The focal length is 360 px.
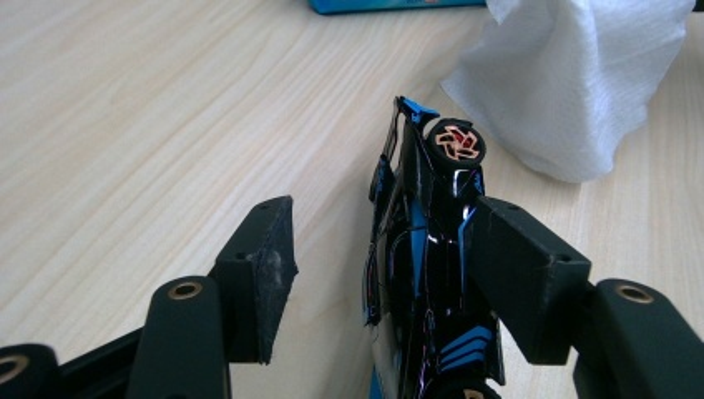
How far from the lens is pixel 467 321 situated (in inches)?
3.64

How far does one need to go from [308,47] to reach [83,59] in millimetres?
152

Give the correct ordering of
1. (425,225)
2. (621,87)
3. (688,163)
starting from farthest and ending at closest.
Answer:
(688,163) → (621,87) → (425,225)

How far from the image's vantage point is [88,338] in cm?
15.1

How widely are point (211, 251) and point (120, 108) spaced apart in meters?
0.120

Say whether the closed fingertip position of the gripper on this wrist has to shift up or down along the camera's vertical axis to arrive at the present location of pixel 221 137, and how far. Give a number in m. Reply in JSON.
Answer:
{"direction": "up", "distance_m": 0.044}

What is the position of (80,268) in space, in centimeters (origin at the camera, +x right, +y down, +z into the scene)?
(-12.7, 3.2, 16.6)

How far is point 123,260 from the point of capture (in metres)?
0.169

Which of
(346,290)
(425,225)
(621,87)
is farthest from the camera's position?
(621,87)

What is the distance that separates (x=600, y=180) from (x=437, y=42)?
0.489 ft

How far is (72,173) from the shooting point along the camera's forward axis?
0.194 m

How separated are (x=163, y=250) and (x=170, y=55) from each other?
0.150m

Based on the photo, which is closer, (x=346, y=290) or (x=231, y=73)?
(x=346, y=290)

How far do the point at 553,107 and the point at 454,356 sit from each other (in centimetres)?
15.2

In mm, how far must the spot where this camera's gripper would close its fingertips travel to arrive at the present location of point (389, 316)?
28

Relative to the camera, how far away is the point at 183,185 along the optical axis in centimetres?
19.3

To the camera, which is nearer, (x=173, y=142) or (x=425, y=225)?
(x=425, y=225)

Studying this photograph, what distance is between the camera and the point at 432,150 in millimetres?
112

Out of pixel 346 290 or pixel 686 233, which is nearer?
pixel 346 290

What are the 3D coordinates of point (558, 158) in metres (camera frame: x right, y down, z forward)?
(0.111, -0.022, 0.193)

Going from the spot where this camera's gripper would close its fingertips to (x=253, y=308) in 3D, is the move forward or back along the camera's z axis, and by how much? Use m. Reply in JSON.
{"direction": "back", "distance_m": 0.046}

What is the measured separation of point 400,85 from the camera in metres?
0.245

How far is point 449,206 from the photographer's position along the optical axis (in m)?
0.102

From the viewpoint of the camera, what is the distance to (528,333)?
0.252ft

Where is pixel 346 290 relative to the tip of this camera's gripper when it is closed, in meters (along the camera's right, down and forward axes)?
(-0.012, 0.034, 0.054)

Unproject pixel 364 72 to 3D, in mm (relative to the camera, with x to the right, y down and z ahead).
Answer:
(8, -88, 250)

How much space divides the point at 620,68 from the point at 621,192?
69 millimetres
